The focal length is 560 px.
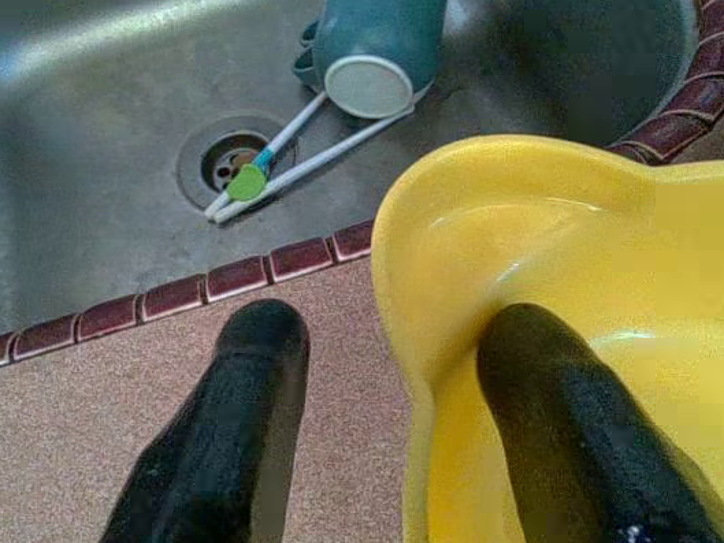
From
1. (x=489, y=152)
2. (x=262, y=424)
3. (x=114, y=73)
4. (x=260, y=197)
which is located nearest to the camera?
(x=262, y=424)

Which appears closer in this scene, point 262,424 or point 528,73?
point 262,424

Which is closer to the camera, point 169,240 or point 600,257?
point 600,257

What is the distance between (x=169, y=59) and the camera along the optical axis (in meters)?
0.409

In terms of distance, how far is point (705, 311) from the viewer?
0.391ft

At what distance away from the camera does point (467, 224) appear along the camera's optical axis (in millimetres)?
105

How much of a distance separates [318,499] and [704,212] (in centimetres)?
10.4

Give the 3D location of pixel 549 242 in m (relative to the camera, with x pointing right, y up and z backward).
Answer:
(0.037, 0.006, -0.109)

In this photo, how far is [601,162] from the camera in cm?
9.7

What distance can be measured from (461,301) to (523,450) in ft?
0.102

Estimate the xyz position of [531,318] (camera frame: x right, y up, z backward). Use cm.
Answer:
(3.0, -0.8, -9.8)

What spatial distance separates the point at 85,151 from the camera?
1.289 feet

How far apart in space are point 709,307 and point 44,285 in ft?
1.149

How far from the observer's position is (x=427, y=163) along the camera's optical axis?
0.095m

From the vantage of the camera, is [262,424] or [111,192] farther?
[111,192]

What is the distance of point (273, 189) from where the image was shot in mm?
358

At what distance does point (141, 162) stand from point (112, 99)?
0.059 metres

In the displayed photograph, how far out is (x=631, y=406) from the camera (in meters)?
0.070

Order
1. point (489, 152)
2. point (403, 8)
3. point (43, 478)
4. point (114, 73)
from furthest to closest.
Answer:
point (114, 73) → point (403, 8) → point (43, 478) → point (489, 152)

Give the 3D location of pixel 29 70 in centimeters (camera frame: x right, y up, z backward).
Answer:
(-23.5, 14.2, -39.0)

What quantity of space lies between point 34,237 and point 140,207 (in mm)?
68

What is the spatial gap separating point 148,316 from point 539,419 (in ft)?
0.393

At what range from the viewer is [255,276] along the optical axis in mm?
159
